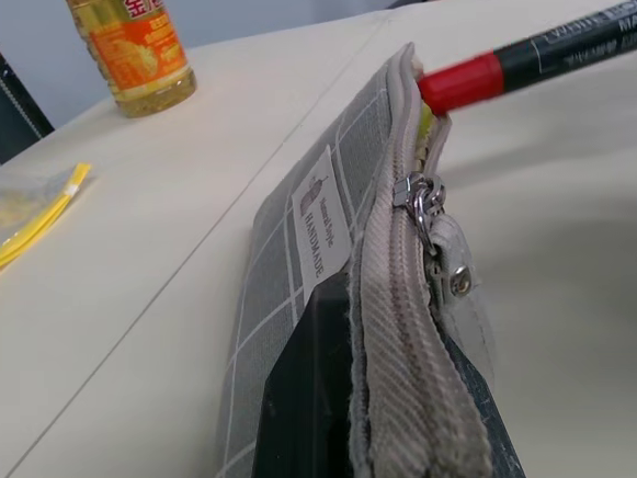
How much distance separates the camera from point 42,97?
2.667 ft

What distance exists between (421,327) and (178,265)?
0.216m

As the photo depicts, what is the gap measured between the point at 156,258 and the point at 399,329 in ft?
0.770

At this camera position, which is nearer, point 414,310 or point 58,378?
point 414,310

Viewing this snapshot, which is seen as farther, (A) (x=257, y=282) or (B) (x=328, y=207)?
(A) (x=257, y=282)

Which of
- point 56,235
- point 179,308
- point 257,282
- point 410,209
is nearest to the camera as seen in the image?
point 410,209

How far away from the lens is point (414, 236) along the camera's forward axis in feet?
0.249

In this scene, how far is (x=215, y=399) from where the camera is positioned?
0.171 m

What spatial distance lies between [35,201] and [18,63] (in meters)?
0.561

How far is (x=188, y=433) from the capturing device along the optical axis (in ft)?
0.533

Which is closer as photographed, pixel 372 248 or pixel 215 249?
pixel 372 248

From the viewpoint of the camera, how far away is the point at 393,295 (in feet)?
0.216

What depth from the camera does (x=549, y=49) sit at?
164 millimetres

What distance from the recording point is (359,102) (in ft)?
0.536

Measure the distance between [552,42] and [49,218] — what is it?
14.30 inches

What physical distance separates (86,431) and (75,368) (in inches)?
1.63

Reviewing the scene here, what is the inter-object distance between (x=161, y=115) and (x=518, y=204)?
42.3cm

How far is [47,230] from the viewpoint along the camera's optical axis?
344 mm

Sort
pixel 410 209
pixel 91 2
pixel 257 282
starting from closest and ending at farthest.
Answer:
pixel 410 209
pixel 257 282
pixel 91 2

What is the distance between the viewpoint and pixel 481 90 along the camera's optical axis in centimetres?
16.7

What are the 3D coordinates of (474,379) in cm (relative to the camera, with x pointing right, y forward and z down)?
(2.2, 6.0, 2.0)

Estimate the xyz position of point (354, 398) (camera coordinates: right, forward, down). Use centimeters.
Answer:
(0.5, 6.0, 2.2)

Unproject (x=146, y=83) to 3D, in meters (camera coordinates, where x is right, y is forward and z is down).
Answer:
(-0.196, 0.498, -0.177)
